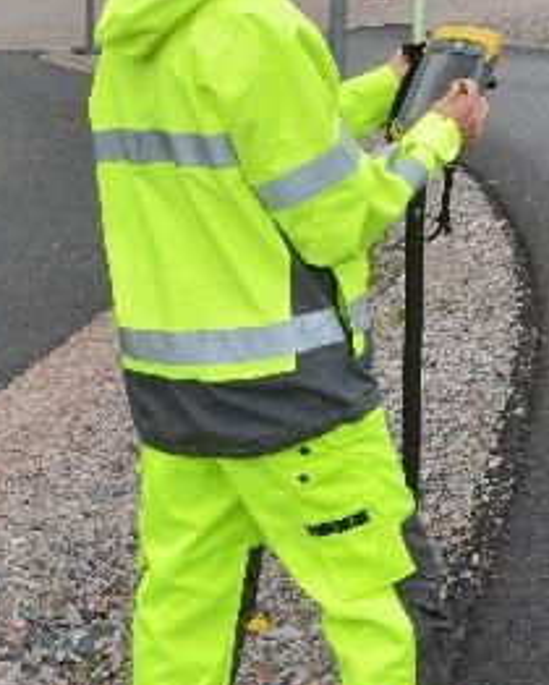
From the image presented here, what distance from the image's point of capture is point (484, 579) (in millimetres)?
4950

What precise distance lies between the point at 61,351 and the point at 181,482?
7.26m

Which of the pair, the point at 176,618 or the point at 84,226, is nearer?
the point at 176,618

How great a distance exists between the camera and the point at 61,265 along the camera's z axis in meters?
12.8

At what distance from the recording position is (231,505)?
3.11 metres

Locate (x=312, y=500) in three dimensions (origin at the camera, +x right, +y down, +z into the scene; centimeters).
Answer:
(7, 28, 297)

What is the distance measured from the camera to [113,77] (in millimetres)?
2944

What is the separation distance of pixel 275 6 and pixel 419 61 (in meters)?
0.78

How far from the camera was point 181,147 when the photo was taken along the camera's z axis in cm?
286

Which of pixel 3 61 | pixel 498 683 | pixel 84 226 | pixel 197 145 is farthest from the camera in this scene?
pixel 3 61

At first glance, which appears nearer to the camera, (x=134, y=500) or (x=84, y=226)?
(x=134, y=500)

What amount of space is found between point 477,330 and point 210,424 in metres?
5.13

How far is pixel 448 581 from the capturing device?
16.1ft

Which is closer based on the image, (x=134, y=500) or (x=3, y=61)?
(x=134, y=500)

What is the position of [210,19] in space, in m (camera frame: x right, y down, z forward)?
(-0.11, -0.54, 2.76)

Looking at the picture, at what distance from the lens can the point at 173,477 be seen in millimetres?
3092

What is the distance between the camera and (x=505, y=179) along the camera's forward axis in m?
12.8

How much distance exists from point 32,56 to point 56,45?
4.71 meters

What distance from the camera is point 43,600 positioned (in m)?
5.68

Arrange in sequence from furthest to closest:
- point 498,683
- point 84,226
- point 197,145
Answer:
point 84,226 > point 498,683 > point 197,145

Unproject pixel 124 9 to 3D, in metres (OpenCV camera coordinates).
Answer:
(-0.26, -0.57, 2.78)

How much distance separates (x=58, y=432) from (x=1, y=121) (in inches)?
556

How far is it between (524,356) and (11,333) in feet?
14.7
